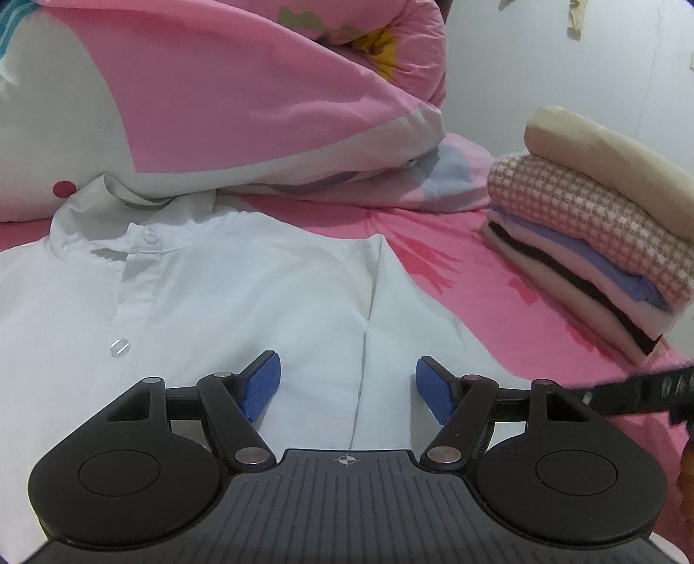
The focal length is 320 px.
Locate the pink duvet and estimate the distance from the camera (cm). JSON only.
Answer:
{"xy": [243, 109], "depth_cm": 19.9}

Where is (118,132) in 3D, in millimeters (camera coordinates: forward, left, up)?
(163, 157, 105)

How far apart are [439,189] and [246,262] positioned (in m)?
0.323

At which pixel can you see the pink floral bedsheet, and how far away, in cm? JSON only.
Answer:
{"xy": [512, 330], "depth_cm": 23.8}

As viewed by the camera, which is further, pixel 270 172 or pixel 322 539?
pixel 270 172

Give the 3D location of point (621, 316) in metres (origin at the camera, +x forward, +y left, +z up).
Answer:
(0.247, -0.282, -0.030)

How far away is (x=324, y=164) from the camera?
275 millimetres

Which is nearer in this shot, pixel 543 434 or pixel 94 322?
pixel 543 434

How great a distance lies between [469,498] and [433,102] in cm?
44.8

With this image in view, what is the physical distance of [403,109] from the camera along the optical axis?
287 millimetres

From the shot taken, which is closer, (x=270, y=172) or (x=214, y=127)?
(x=214, y=127)

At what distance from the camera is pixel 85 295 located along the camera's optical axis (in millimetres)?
136

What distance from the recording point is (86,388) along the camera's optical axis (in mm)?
98

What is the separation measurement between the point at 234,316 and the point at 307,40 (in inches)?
7.91

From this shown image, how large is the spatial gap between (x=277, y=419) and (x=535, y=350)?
0.200 metres

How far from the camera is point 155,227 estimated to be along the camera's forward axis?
188 mm

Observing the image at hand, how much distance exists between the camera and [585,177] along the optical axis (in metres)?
0.255

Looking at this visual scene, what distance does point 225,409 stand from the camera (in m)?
0.077

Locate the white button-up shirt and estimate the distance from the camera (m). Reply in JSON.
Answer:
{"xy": [226, 278], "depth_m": 0.179}

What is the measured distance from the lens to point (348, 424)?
129mm
